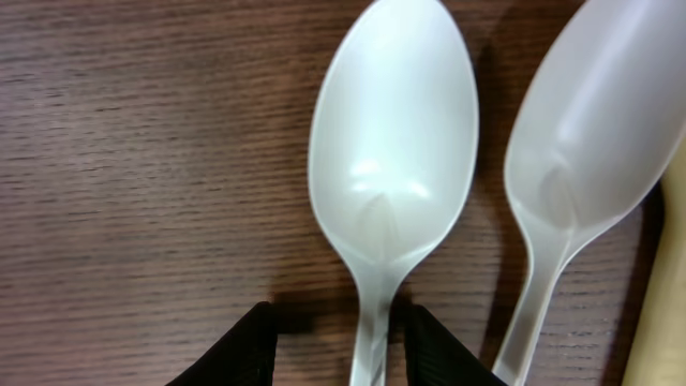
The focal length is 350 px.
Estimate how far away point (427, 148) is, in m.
0.076
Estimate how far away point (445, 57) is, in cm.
7.2
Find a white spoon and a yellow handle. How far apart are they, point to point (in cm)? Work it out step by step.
White spoon: at (393, 134), depth ≈ 7.5 cm
Yellow handle: at (656, 366), depth ≈ 9.2 cm
Gap across the image ≈ 9.3 cm
Depth gap = 9.2 − 7.5 = 1.7 cm
Straight-line distance = √(gap across the image² + depth gap²) = √(9.3² + 1.7²) = 9.5 cm
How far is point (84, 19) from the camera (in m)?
0.085
